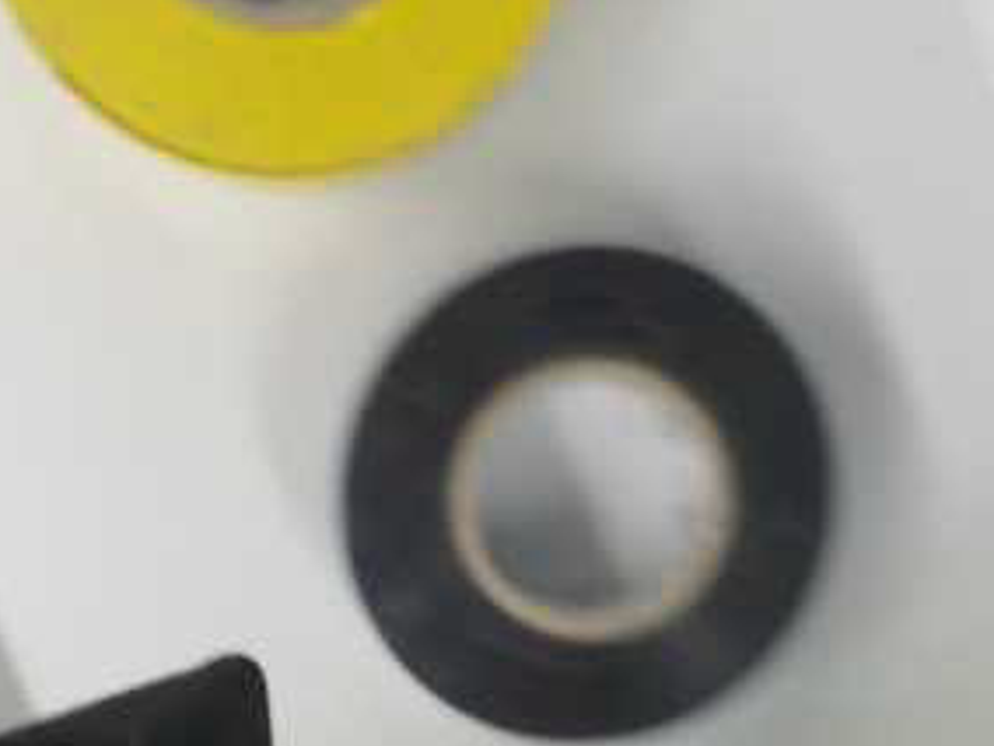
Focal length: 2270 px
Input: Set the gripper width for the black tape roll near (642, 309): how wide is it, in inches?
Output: 2.5 inches.
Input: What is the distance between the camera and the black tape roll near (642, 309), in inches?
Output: 11.6 inches.
